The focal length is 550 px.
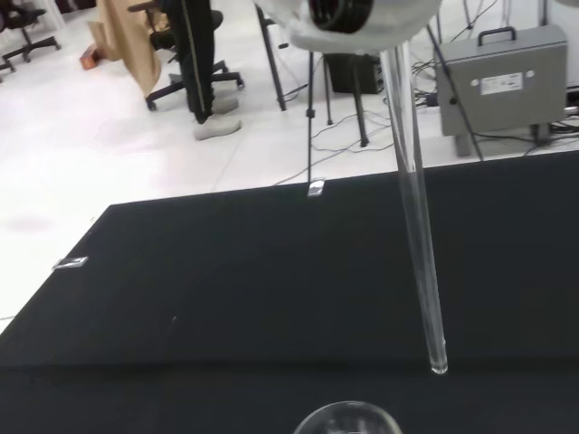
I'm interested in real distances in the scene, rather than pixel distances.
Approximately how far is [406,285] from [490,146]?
185.3cm

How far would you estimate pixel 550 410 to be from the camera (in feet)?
1.361

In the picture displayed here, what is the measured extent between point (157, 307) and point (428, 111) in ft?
7.304

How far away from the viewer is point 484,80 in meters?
2.025

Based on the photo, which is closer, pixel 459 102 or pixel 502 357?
pixel 502 357

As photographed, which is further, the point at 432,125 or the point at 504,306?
the point at 432,125

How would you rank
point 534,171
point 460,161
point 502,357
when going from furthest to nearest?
point 460,161, point 534,171, point 502,357

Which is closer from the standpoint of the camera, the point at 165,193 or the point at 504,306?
the point at 504,306

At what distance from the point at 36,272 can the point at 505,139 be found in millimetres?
1966

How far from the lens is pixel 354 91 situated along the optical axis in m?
2.402

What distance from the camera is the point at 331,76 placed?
118.01 inches

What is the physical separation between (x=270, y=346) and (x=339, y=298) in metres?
0.089

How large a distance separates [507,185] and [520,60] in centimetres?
150.8

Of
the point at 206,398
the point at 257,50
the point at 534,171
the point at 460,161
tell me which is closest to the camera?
the point at 206,398

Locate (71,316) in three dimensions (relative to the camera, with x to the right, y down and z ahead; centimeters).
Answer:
(-26.0, 11.7, 65.7)

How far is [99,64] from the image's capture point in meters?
4.925

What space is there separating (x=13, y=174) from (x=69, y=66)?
2.291m

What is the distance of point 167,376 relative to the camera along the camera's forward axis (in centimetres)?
53.7

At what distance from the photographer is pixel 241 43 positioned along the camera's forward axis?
4.410m

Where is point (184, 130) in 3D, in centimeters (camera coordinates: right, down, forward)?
(-61.4, -49.7, 314.5)

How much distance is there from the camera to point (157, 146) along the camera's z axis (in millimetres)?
3047

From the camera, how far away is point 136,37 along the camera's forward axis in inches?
132.54

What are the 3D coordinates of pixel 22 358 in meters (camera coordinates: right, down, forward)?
(-0.296, 0.155, 0.613)
